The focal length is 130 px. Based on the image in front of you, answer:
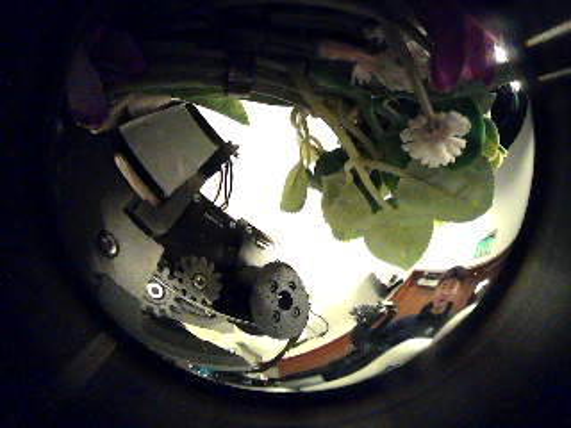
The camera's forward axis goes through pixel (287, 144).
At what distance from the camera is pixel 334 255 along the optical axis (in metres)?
0.999

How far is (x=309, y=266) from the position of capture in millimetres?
970
